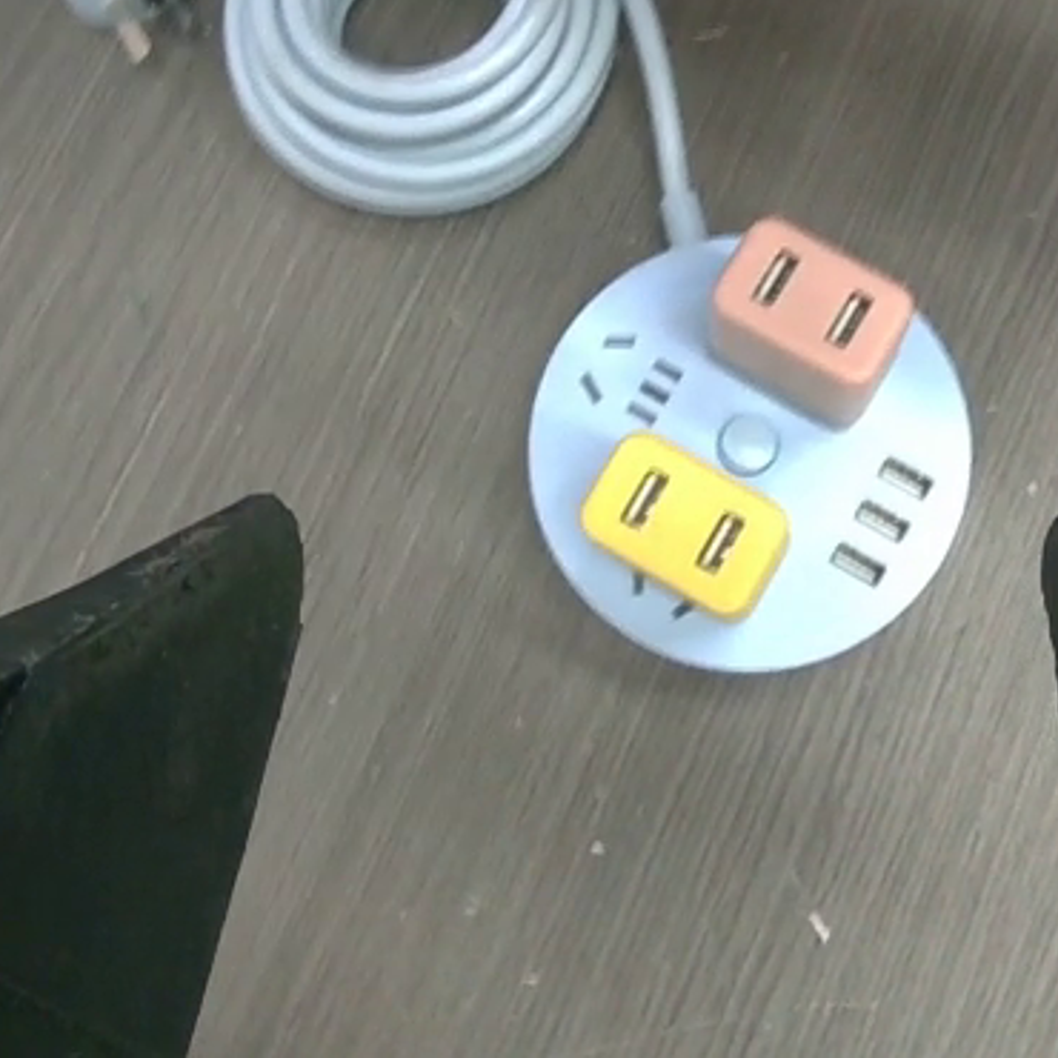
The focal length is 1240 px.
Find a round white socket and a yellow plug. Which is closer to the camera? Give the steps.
Round white socket: at (862, 484), depth ≈ 29.8 cm
Yellow plug: at (676, 516), depth ≈ 25.3 cm
Comparison: 25.3 < 29.8
Closer to the camera: yellow plug
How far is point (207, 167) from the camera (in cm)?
35.7
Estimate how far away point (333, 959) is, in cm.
30.5
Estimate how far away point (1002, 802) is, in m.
0.307
